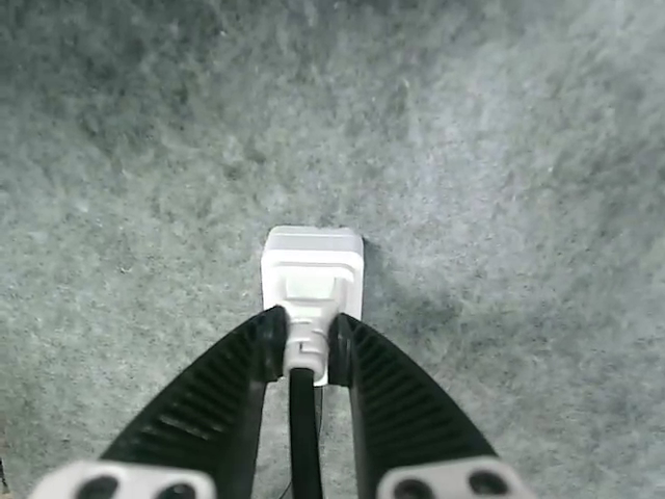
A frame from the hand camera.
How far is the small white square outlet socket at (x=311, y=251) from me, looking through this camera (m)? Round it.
0.12 m
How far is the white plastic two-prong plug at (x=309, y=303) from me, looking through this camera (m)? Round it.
0.12 m
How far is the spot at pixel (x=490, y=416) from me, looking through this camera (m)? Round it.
0.17 m
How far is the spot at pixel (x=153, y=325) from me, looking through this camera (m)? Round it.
0.17 m
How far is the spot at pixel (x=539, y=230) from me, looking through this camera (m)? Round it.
0.13 m
